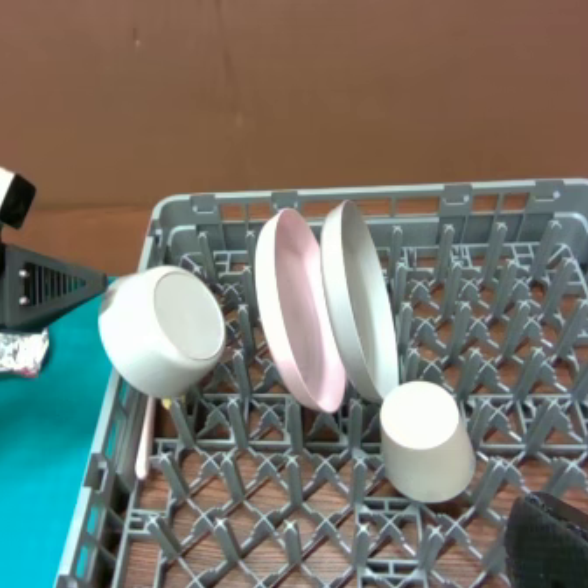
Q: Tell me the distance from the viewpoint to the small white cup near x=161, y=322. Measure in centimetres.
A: 44.9 cm.
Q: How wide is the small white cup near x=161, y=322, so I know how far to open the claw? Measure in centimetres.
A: 9.8 cm.
